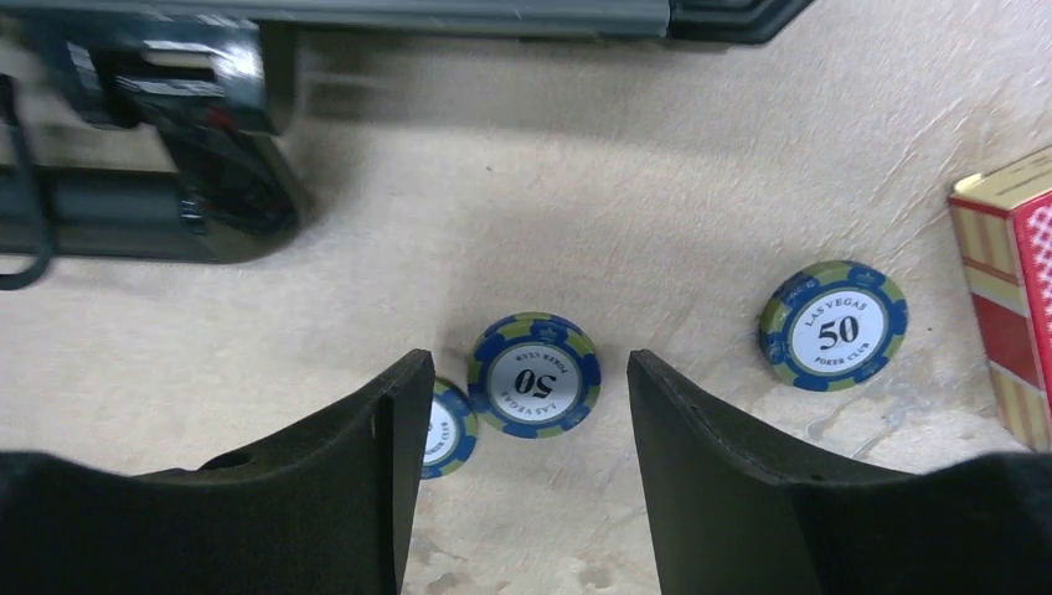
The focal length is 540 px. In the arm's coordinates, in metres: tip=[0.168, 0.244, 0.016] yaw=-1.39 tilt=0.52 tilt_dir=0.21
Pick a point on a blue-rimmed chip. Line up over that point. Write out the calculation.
Blue-rimmed chip: pixel (454, 422)
Where the gripper would land: (530, 351)
Error right in the picture ≈ -0.024 m
Error up in the picture ≈ -0.026 m
Picture right, in the arm's axes = (cos(yaw), sin(yaw)) = (cos(-1.39), sin(-1.39)) = (0.180, -0.984)
Picture up, in the arm's axes = (-sin(yaw), cos(yaw)) = (0.984, 0.180)
Move = error right × picture right + error up × picture up = -0.024 × (0.180, -0.984) + (-0.026) × (0.984, 0.180) = (-0.030, 0.019) m
Goal = tip + move = (0.168, 0.244) + (-0.030, 0.019) = (0.138, 0.263) m
Distance to move = √((-0.030)² + 0.019²) = 0.036 m
Lined up to begin with (within 0.02 m)? 0.036 ≥ 0.02, so no
